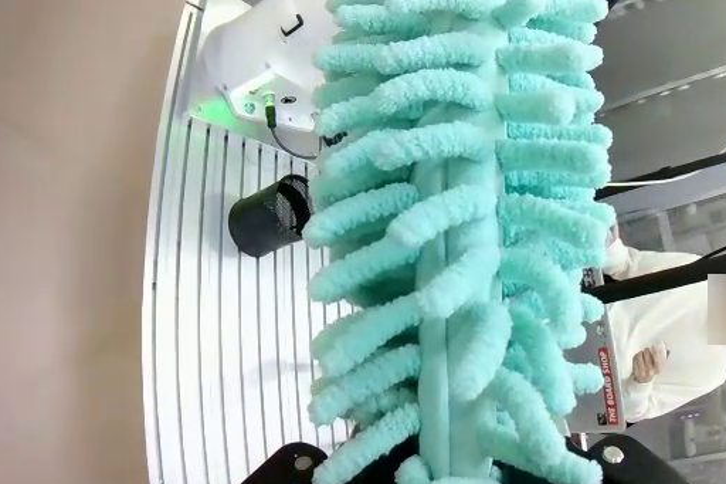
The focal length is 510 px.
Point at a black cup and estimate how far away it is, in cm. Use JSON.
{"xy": [268, 220], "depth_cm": 60.7}
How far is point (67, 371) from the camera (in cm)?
30.5
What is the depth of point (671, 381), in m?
1.356
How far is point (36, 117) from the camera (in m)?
0.318
